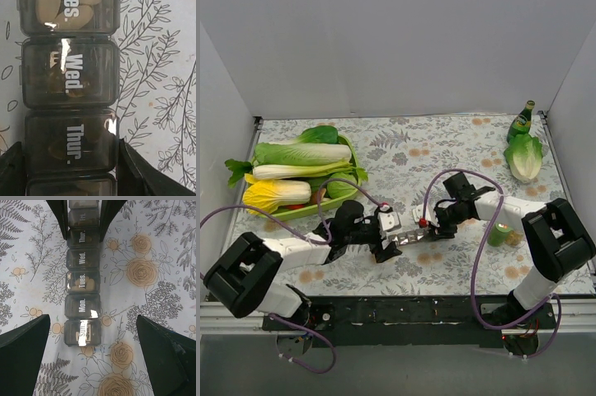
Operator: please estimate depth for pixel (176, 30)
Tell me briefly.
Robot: From where the picture was taken, pixel (176, 30) is about 15.9 cm away.
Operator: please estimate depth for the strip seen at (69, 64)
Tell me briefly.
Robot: From where the picture was taken, the strip seen at (69, 64) is about 12.7 cm away.
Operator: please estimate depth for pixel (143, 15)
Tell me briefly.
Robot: From where the picture was taken, pixel (143, 15) is about 15.5 cm away.
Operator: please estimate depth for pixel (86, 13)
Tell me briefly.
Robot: From where the picture was taken, pixel (86, 13) is about 12.5 cm away.
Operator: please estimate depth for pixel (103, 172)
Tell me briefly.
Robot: From where the picture was taken, pixel (103, 172) is about 13.8 cm away.
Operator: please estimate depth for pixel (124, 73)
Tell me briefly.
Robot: From where the picture was taken, pixel (124, 73) is about 15.7 cm away.
